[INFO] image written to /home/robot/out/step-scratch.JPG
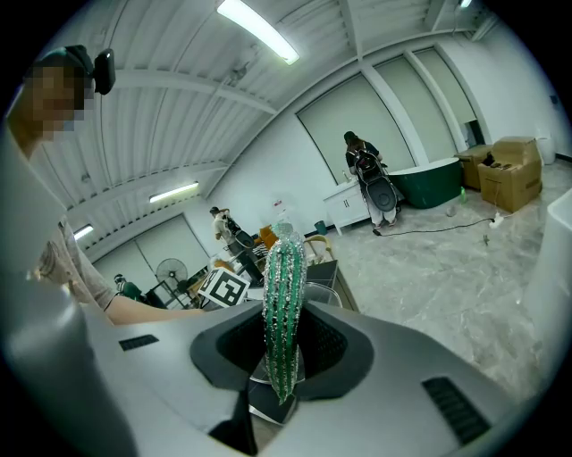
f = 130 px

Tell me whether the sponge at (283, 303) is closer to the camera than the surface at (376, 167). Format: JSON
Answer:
{"answer": true}
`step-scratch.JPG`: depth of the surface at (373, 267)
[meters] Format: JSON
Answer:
{"answer_m": 1.30}
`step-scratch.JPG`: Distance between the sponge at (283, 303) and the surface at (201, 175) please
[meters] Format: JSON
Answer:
{"answer_m": 4.31}
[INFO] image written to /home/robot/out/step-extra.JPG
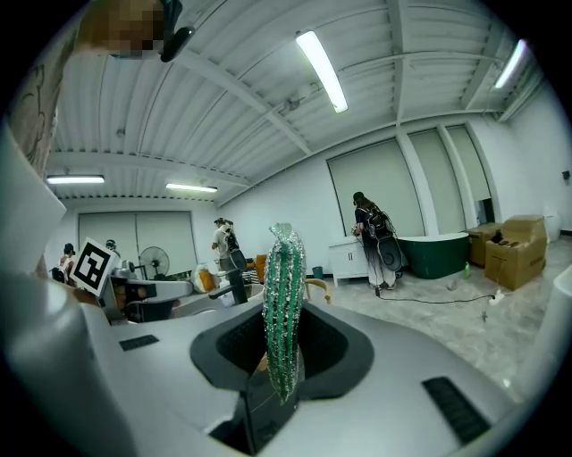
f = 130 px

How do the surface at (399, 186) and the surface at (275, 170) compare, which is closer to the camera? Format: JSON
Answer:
{"answer": "surface at (399, 186)"}
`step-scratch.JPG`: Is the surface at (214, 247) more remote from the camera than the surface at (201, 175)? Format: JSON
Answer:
{"answer": true}
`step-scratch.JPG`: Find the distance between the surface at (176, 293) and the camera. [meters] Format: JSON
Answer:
{"answer_m": 2.66}
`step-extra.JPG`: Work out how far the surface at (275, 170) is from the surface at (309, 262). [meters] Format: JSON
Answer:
{"answer_m": 2.40}
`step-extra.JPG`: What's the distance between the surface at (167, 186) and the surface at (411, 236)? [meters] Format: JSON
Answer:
{"answer_m": 4.92}
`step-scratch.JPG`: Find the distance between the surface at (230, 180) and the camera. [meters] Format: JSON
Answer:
{"answer_m": 3.71}
